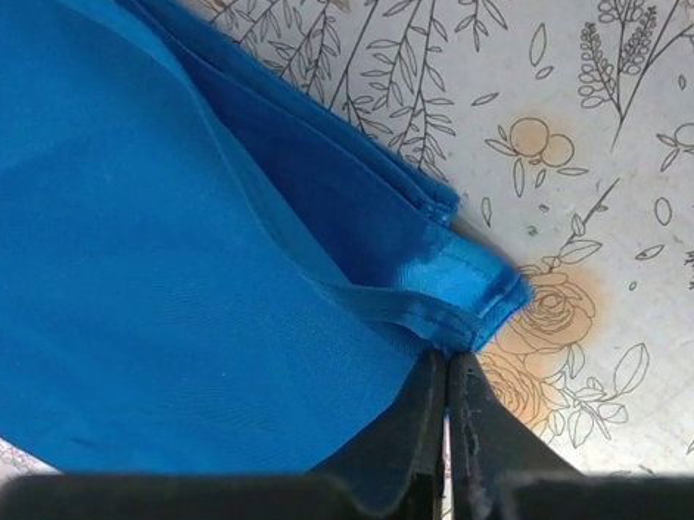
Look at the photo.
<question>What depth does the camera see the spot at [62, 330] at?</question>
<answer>Roughly 26.2 centimetres.</answer>
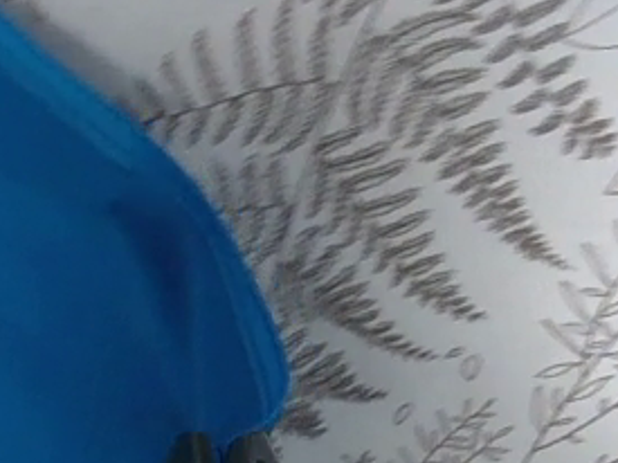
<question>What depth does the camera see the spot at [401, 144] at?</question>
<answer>Roughly 18.8 centimetres.</answer>
